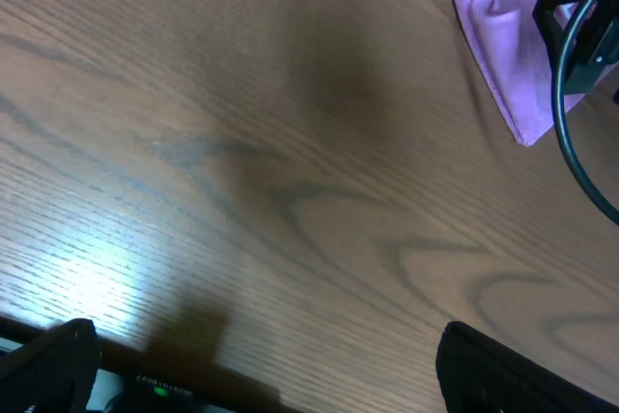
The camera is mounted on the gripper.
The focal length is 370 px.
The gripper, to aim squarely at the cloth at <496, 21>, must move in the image up.
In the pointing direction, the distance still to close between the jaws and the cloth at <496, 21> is thirty-one centimetres.
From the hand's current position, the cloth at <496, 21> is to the right.
